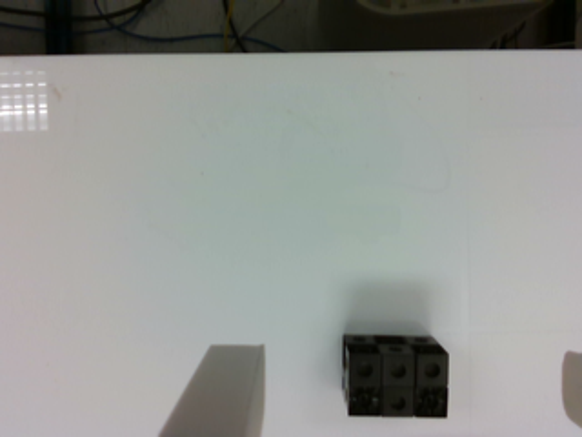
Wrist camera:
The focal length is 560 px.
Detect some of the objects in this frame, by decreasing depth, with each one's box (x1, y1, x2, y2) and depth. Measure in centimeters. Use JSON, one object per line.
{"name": "blue cable", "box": [0, 0, 286, 53], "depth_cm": 125.8}
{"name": "black cube block", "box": [406, 335, 438, 346], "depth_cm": 34.6}
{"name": "black cube block", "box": [375, 335, 406, 346], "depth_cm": 34.6}
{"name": "black cube block", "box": [342, 335, 376, 368], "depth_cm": 34.2}
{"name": "black cube block", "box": [382, 386, 415, 417], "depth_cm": 32.7}
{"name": "black cube block", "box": [347, 388, 382, 415], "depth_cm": 32.6}
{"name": "black cube block", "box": [415, 386, 447, 417], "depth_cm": 32.5}
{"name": "black cube block", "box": [346, 344, 382, 388], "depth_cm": 32.3}
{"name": "black cube block", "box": [378, 344, 415, 388], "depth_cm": 32.1}
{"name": "black cube block", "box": [413, 344, 449, 386], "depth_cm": 32.0}

